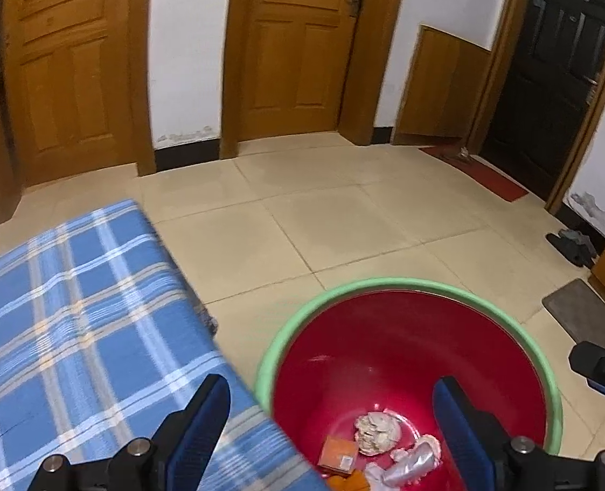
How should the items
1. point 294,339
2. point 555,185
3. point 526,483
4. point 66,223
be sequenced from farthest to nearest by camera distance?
point 555,185
point 66,223
point 294,339
point 526,483

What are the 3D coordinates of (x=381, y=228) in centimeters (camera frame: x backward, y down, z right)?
(-134.4, -7.4, 32.3)

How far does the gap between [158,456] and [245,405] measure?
0.398 feet

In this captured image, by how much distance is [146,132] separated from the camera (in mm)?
1450

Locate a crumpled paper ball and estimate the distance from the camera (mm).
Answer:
(378, 433), 356 mm

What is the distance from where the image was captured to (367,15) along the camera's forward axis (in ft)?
5.498

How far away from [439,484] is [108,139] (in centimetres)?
198.2

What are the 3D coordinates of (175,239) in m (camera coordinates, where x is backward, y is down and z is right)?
(-1.188, -0.034, -0.477)

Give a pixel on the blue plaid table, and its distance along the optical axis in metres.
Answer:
(86,313), 0.217 metres

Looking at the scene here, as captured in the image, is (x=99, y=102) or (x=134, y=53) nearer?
(x=134, y=53)

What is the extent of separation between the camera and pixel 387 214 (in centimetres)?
144.2

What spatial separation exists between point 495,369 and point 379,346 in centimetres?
13.2

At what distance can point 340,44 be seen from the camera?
6.068ft

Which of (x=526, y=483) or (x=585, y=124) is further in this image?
(x=585, y=124)

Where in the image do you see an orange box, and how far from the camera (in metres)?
(338, 454), 0.342 metres

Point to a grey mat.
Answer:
(592, 318)

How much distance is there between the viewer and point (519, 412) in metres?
0.224

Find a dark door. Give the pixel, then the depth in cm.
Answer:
(555, 70), 158.9 cm

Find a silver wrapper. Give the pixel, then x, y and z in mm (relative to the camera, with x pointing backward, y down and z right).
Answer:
(412, 466), at (-336, 279, 137)

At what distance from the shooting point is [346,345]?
1.088 ft

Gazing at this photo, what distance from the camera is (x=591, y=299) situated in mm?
1110

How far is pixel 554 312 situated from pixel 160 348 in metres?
1.387

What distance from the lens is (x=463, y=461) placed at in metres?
0.068
